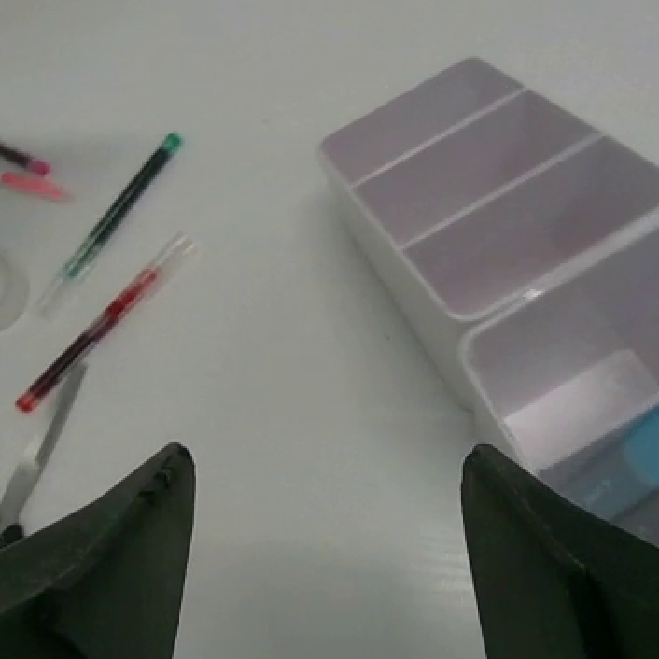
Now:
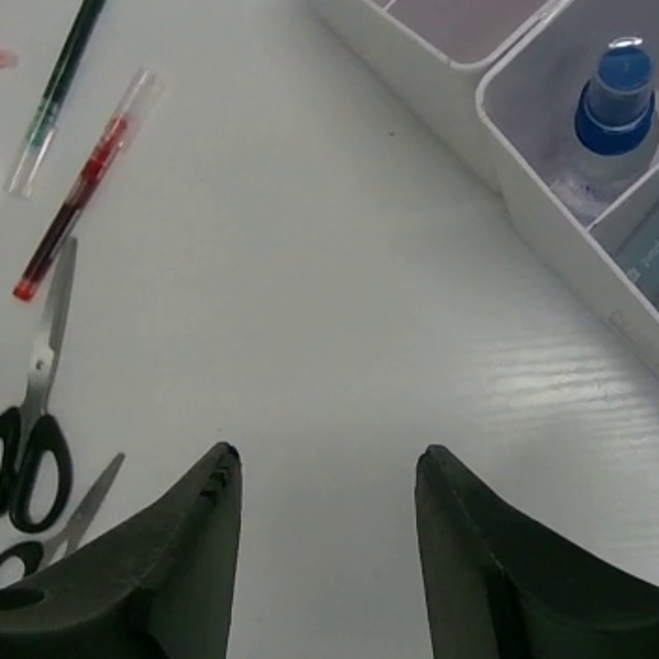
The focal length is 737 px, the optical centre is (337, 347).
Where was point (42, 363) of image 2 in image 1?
[24, 474]
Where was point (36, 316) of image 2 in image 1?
[31, 429]
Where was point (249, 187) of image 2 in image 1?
[253, 355]
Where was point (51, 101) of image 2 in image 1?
[94, 241]
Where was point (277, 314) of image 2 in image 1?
[254, 475]
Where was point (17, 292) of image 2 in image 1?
[20, 403]
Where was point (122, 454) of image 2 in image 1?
hidden
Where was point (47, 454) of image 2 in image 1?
hidden
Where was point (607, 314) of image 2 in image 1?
hidden
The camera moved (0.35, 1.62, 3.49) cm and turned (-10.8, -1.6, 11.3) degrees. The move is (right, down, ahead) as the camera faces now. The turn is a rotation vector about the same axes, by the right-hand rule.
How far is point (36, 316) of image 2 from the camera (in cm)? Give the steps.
Match in image 1: (31, 429)
Lens distortion: small
Corrected for the turn = (31, 429) rotated by (10.8, 1.6, -11.3) degrees = (66, 346)
Parallax in x = 66 - 36 = 30 px
Pixels from centre = 66 - 337 = -271 px
Depth = (focal length · move right - pixels from centre · move ahead) / parallax = (737 · 0.35 - (-271) · 3.49) / 30 = (257.95 - (-945.79)) / 30 = 1203.74 / 30 = 40.1 cm
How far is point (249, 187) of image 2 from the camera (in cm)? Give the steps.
Match in image 1: (253, 355)
Lens distortion: small
Corrected for the turn = (253, 355) rotated by (10.8, 1.6, -11.3) degrees = (262, 230)
Parallax in y = 230 - 187 = 43 px
Pixels from centre = 230 - 347 = -117 px
Depth = (focal length · move down - pixels from centre · move ahead) / parallax = (737 · 1.62 - (-117) · 3.49) / 43 = (1193.94 - (-408.33)) / 43 = 1602.27 / 43 = 37.3 cm
